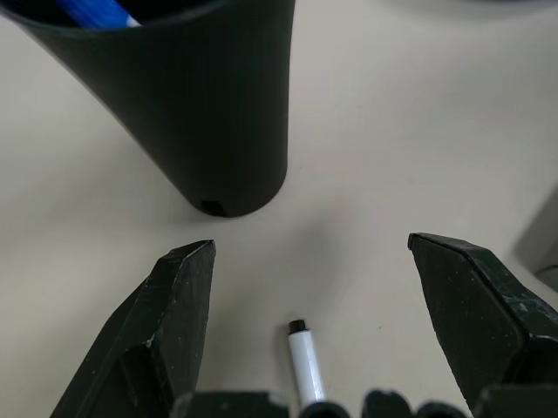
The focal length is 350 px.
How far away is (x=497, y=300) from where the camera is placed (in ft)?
0.21

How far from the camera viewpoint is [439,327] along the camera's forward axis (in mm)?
88

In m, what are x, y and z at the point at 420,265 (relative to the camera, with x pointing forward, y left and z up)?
(0.100, -0.041, -0.016)

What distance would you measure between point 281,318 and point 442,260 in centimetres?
10.1

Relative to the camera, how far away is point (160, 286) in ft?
0.23

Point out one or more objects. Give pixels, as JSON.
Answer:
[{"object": "blue-capped marker", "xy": [91, 11]}]

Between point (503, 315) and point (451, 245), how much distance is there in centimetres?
2.2

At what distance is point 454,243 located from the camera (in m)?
0.09

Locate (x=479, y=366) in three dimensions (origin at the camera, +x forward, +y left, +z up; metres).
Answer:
(0.070, -0.041, -0.032)

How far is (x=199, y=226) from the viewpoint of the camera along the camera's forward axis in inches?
7.73

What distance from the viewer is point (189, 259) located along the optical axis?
3.20 inches

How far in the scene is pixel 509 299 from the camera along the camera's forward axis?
2.52 inches

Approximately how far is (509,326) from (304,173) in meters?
0.15

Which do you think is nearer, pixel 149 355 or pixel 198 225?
pixel 149 355

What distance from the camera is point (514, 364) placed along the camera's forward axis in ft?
0.20

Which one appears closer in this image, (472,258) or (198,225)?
(472,258)
